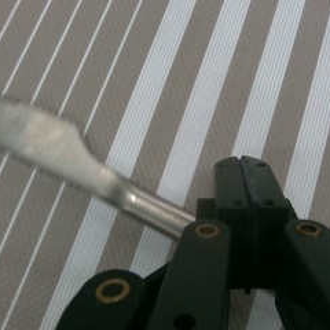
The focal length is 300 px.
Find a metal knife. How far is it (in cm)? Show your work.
Pixel: (37, 142)
Edges: (45, 170), (70, 122)
Apparent size = √((70 - 45)² + (170 - 122)²) = 54 px
Physical size ≈ 2.0 cm
Depth = focal length · physical size / apparent size = 300 · 2.0 / 54 = 11.1 cm
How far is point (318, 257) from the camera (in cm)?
6.1
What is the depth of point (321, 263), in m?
0.060
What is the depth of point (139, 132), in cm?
11.6
